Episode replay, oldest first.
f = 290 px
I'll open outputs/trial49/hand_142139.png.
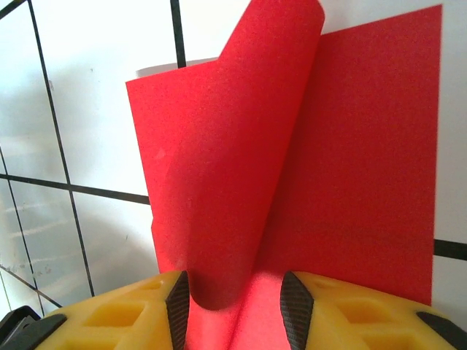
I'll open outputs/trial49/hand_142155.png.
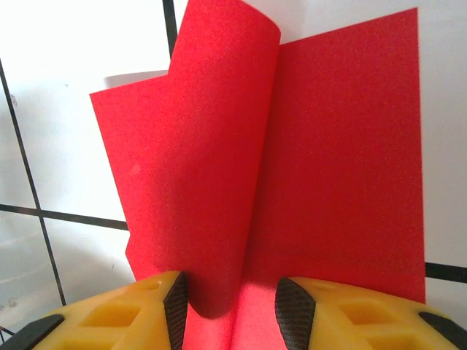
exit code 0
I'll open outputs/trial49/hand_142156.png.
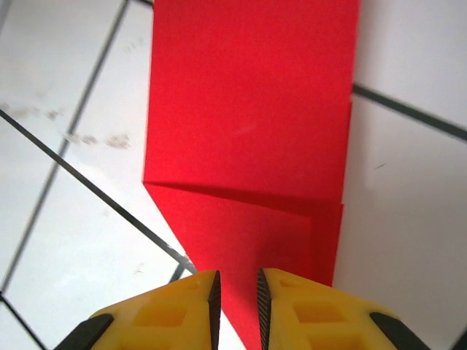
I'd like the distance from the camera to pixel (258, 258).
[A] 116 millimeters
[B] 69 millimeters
[A]
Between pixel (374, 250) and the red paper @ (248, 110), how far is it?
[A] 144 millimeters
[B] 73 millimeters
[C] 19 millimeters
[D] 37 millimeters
[B]
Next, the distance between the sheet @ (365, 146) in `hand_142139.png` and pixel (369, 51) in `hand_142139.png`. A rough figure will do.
21 millimeters
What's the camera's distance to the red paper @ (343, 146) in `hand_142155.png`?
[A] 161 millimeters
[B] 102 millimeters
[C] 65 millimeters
[C]
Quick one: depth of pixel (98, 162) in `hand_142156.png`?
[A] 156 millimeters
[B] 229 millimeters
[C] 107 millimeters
[A]
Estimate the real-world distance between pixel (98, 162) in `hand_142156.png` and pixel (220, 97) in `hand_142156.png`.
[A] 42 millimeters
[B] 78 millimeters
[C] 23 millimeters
[B]
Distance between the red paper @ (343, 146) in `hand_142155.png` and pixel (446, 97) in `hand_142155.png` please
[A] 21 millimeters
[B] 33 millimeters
[A]
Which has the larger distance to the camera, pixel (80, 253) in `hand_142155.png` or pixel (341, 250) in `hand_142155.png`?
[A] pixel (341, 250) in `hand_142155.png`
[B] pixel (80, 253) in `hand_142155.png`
[B]
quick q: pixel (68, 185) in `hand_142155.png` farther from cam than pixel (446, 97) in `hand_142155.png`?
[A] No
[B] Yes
[B]
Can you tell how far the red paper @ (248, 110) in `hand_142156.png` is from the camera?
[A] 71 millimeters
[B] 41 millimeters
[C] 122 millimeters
[C]
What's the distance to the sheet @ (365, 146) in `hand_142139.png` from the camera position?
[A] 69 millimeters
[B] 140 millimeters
[A]
